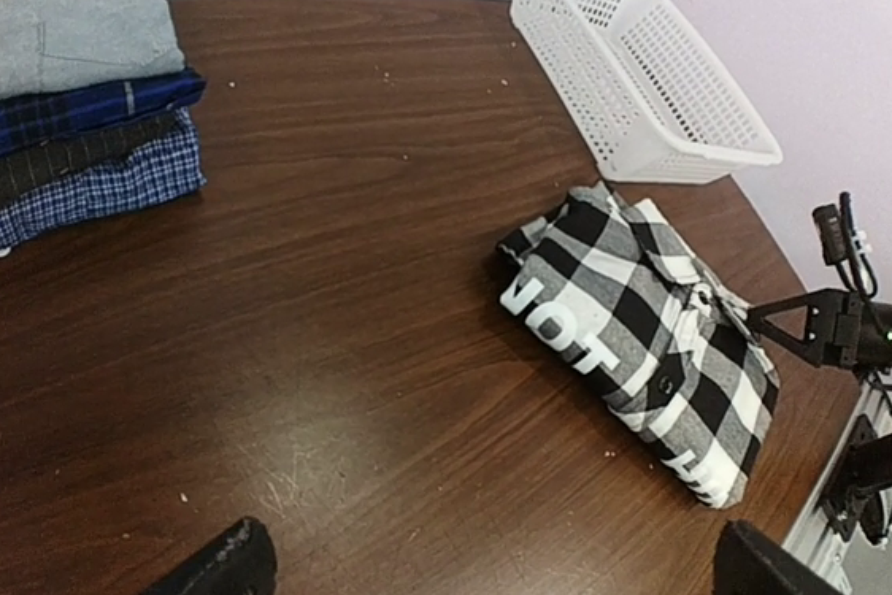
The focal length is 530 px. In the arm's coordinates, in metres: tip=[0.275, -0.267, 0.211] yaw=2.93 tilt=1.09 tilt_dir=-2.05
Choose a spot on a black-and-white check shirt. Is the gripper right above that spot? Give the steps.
Black-and-white check shirt: at (610, 287)
Spot straight below the gripper: (318, 573)
Gap right in the image ~ 0.169 m
Gap up in the image ~ 0.199 m
Image right, in the arm's axes = (cos(yaw), sin(yaw)) = (cos(2.93), sin(2.93)) = (-0.978, 0.210)
Image up, in the arm's axes = (-sin(yaw), cos(yaw)) = (-0.210, -0.978)
Move = gap right * image right + gap up * image up = 0.169 * (-0.978, 0.210) + 0.199 * (-0.210, -0.978) = (-0.207, -0.159) m
Target = tip + move = (0.275, -0.267) + (-0.207, -0.159) = (0.068, -0.426) m
Length of the move = sqrt((-0.207)**2 + (-0.159)**2) = 0.261 m
Lined up (within 0.02 m)? 0.261 >= 0.02, so no
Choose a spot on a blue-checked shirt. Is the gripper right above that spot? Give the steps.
Blue-checked shirt: at (159, 173)
Spot straight below the gripper: (318, 573)
Gap right in the image ~ -0.144 m
Gap up in the image ~ 0.204 m
Image right, in the arm's axes = (cos(yaw), sin(yaw)) = (cos(2.93), sin(2.93)) = (-0.978, 0.210)
Image up, in the arm's axes = (-sin(yaw), cos(yaw)) = (-0.210, -0.978)
Move = gap right * image right + gap up * image up = -0.144 * (-0.978, 0.210) + 0.204 * (-0.210, -0.978) = (0.098, -0.230) m
Target = tip + move = (0.275, -0.267) + (0.098, -0.230) = (0.373, -0.497) m
Length of the move = sqrt(0.098**2 + (-0.230)**2) = 0.250 m
Lined up (within 0.02 m)? 0.250 >= 0.02, so no
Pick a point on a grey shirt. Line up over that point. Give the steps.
Grey shirt: at (67, 11)
Spot straight below the gripper: (318, 573)
Gap right in the image ~ -0.215 m
Gap up in the image ~ 0.221 m
Image right, in the arm's axes = (cos(yaw), sin(yaw)) = (cos(2.93), sin(2.93)) = (-0.978, 0.210)
Image up, in the arm's axes = (-sin(yaw), cos(yaw)) = (-0.210, -0.978)
Move = gap right * image right + gap up * image up = -0.215 * (-0.978, 0.210) + 0.221 * (-0.210, -0.978) = (0.164, -0.261) m
Target = tip + move = (0.275, -0.267) + (0.164, -0.261) = (0.439, -0.528) m
Length of the move = sqrt(0.164**2 + (-0.261)**2) = 0.308 m
Lined up to begin with (within 0.02 m)? 0.308 >= 0.02, so no
